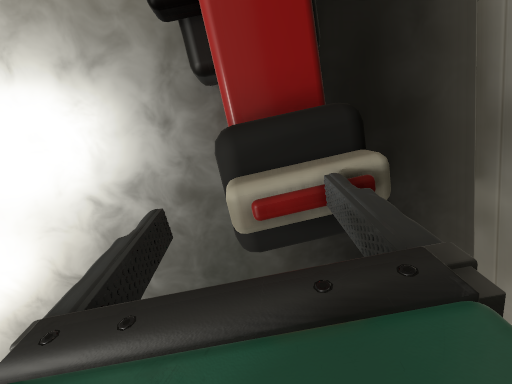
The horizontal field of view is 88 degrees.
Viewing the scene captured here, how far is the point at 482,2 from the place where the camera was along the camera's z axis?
2.422 ft

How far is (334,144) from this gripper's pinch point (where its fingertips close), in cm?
9.3

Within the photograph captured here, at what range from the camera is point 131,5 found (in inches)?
14.87

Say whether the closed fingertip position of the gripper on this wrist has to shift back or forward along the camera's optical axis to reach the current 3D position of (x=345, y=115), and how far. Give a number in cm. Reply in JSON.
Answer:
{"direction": "forward", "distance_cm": 3.1}

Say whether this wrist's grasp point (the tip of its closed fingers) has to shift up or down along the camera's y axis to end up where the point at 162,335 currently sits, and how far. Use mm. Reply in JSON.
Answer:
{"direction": "down", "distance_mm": 22}

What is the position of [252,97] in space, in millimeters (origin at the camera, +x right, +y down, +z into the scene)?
(-3, -89, 252)

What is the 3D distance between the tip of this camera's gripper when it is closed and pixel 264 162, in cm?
5.0

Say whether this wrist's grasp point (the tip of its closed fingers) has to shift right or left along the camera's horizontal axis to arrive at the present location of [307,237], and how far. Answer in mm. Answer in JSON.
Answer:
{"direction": "right", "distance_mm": 53}

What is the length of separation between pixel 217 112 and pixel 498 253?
1.010 meters

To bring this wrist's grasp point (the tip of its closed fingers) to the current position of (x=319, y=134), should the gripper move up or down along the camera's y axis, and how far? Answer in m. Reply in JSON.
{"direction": "up", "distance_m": 0.057}

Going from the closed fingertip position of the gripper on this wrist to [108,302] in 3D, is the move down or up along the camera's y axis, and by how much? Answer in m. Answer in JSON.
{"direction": "down", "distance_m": 0.034}

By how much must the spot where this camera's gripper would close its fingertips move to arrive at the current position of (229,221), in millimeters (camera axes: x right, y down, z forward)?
(-40, 41, 287)

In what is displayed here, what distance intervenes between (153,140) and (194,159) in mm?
70

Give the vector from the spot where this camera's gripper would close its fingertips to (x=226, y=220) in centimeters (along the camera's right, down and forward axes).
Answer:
(-4.5, 4.0, 28.6)

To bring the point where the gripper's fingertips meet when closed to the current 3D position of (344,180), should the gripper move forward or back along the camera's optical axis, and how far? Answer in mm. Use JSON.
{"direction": "back", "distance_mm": 25}

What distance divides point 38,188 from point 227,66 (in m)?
0.391

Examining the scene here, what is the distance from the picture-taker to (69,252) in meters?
0.463

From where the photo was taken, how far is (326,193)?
180 mm

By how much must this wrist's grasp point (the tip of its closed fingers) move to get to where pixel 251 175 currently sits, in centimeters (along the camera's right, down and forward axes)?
(0.3, -2.4, 2.5)

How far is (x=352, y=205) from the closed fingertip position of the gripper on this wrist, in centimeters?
7.7
